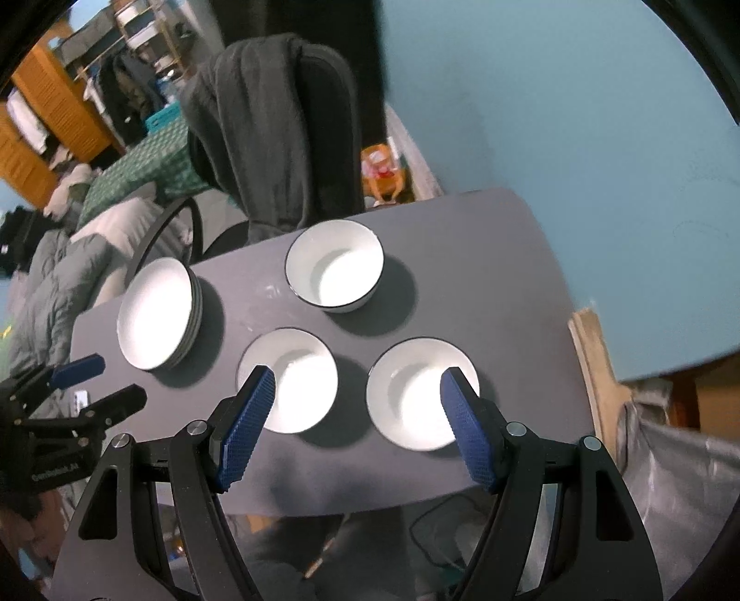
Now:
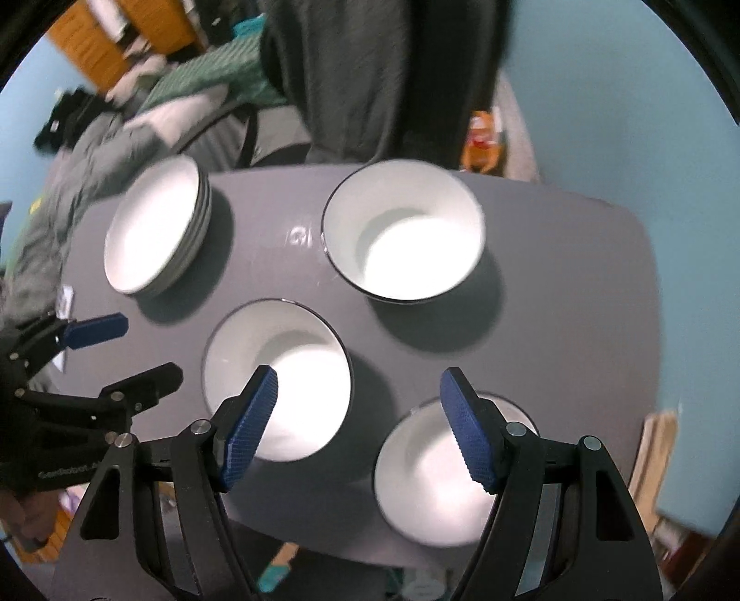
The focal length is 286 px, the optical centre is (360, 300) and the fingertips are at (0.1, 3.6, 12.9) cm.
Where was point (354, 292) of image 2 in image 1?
[321, 313]
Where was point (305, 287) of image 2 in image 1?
[287, 322]
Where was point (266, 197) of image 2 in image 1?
[238, 272]
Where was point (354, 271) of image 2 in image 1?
[314, 299]
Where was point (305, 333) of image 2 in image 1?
[297, 349]
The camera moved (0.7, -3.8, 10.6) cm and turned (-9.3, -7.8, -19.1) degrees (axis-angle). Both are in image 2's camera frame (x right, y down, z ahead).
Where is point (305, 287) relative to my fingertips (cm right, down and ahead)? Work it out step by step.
In image 1: (287, 322)
Lens distortion: small
Without the rotation = (287, 322) rotated by (9.3, 7.8, 19.1) degrees = (331, 258)
Disparity in y = 258 − 287 = -29 px
Pixels from centre = 258 − 300 = -42 px
Depth = (focal length × move down − pixels from centre × move ahead) / disparity = (286 × (-3.8) − (-42) × 10.6) / (-29) = (-1086.8 − (-445.2)) / (-29) = -641.6 / (-29) = 22.1 cm
Right of the camera = (x − centre x) × depth / focal length = (305 − 360) × 22.1 / 286 = -4.2 cm
Down from the camera = (y − centre y) × depth / focal length = (287 − 300) × 22.1 / 286 = -1.0 cm
Offset = (right, down, depth) − fingertips = (-4.2, -1.0, 22.1) − (0.1, 3.6, 12.9) = (-4.3, -4.6, 9.2) cm
If I closed now, would that point be between the fingertips? no
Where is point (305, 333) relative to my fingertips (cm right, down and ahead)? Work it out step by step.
In image 1: (297, 349)
Lens distortion: small
Without the rotation = (297, 349) rotated by (9.3, 7.8, 19.1) degrees = (332, 286)
Disparity in y = 286 − 333 = -47 px
Pixels from centre = 286 − 300 = -14 px
Depth = (focal length × move down − pixels from centre × move ahead) / disparity = (286 × (-3.8) − (-14) × 10.6) / (-47) = (-1086.8 − (-148.4)) / (-47) = -938.4 / (-47) = 20.0 cm
Right of the camera = (x − centre x) × depth / focal length = (305 − 360) × 20.0 / 286 = -3.8 cm
Down from the camera = (y − centre y) × depth / focal length = (333 − 300) × 20.0 / 286 = 2.3 cm
Offset = (right, down, depth) − fingertips = (-3.8, 2.3, 20.0) − (0.1, 3.6, 12.9) = (-3.9, -1.3, 7.1) cm
If I closed now, would that point be between the fingertips? no
